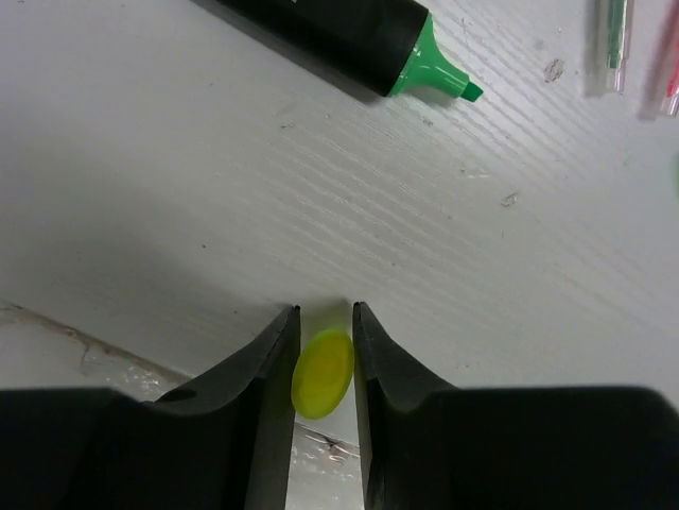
Query: Kindly provide the distance between the spot at (x=559, y=66) and the spot at (x=415, y=318). Answer in centimetres.
Result: ~10.3 cm
Query: How much distance separates the camera from the spot at (x=559, y=66)? Answer in centimetres.
Result: ~14.5 cm
Query: I need to know if the spot at (x=44, y=487) is closer than 6.3 cm to the camera. Yes or no?
Result: Yes
Query: In this picture, how far from the camera is the spot at (x=129, y=142)? Answer in centimetres.
Result: ~12.8 cm
